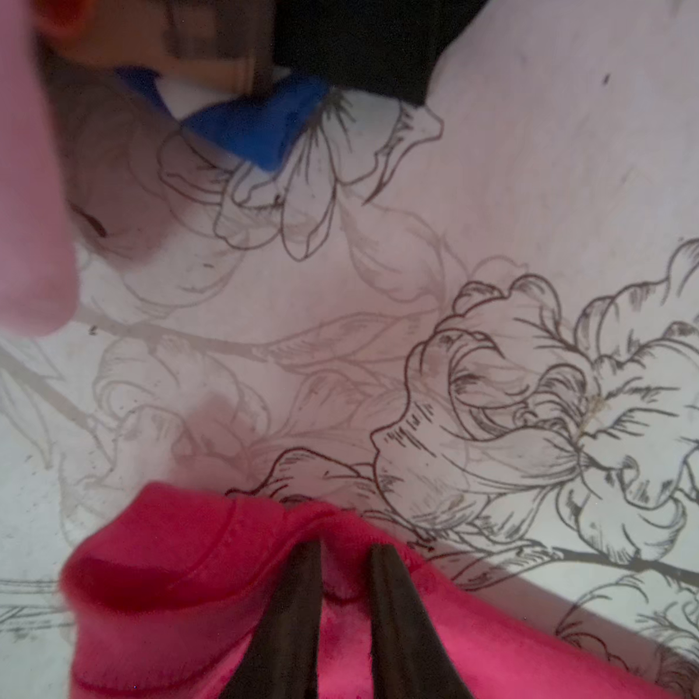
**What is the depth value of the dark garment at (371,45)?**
roughly 6.7 centimetres

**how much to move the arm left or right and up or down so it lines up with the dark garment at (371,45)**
0.4 centimetres to the right, 10.0 centimetres up

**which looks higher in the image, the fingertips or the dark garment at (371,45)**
the dark garment at (371,45)

